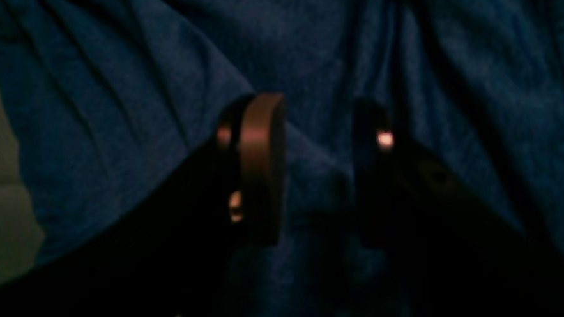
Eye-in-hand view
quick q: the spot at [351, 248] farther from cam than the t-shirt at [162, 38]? No.
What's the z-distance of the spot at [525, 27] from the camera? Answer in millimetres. 113 millimetres.
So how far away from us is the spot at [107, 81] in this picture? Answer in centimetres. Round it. 20 centimetres.
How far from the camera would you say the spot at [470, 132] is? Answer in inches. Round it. 5 inches.
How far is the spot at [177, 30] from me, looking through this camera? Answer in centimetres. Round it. 18 centimetres.
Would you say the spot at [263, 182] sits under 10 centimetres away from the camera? Yes.
